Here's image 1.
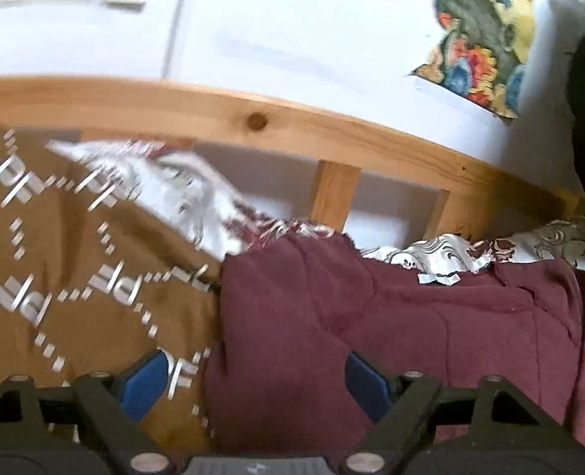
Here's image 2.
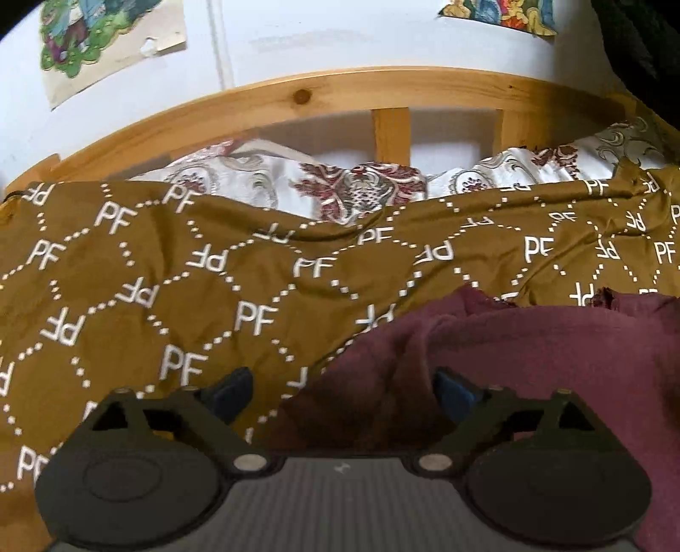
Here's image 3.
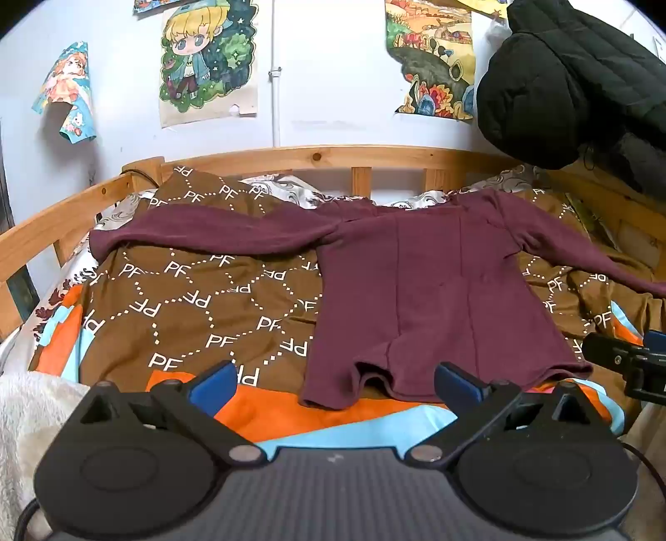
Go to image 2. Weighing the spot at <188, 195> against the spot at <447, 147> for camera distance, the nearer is the spot at <188, 195>.
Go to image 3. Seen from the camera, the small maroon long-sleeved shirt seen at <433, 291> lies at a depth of 44.9 centimetres.
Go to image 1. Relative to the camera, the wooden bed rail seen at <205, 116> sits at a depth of 35.4 centimetres.
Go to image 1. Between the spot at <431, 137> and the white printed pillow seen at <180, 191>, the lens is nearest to the white printed pillow seen at <180, 191>.
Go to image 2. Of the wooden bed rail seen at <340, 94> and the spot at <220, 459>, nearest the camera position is the spot at <220, 459>.
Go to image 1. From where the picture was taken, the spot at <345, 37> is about 42.3 centimetres away.
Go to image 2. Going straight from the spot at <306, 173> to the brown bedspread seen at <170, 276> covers 19.6 centimetres.
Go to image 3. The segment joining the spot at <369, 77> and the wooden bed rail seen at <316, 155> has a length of 26.4 centimetres.
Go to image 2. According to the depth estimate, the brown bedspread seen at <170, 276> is 23.9 centimetres from the camera.
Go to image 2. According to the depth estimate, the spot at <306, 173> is 34.9 centimetres from the camera.
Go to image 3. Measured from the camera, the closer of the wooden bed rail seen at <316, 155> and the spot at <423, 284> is the spot at <423, 284>.
